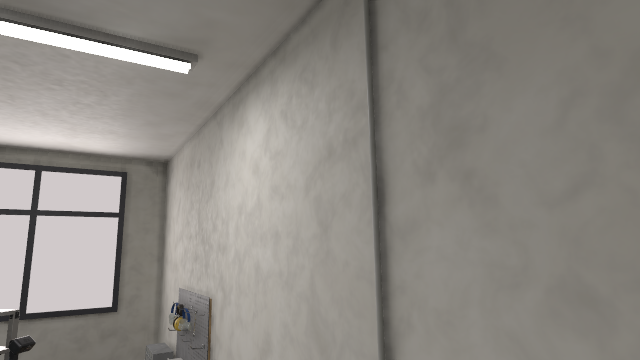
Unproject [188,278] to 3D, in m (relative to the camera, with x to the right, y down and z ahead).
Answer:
(-1.049, 0.786, 3.112)

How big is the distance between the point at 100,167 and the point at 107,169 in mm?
66

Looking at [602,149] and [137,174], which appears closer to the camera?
[602,149]

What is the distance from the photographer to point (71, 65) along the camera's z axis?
6.841 feet

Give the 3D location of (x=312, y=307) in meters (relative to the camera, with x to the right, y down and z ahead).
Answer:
(-0.028, 0.477, 1.459)

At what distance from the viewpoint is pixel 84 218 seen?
3.845m

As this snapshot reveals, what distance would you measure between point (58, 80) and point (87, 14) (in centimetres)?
82.3

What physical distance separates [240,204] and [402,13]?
1.418 m

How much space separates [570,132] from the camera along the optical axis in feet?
2.377

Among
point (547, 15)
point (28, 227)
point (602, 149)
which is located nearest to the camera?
point (602, 149)

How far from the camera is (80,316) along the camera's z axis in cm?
370.7

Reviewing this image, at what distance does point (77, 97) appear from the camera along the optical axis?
250.8 cm

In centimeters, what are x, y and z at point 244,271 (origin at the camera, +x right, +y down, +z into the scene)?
(-40.3, 48.8, 208.2)

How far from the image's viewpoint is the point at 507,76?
844 mm

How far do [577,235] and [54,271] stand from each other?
4.238 meters

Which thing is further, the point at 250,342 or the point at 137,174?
the point at 137,174

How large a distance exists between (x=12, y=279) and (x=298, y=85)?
11.311 feet

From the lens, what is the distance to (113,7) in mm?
1603

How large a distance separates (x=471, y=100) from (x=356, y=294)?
0.680 m

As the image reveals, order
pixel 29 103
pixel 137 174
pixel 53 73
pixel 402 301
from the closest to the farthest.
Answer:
pixel 402 301 < pixel 53 73 < pixel 29 103 < pixel 137 174

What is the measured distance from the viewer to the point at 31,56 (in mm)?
1984

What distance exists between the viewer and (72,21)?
169.4cm

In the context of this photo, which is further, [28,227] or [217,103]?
[28,227]
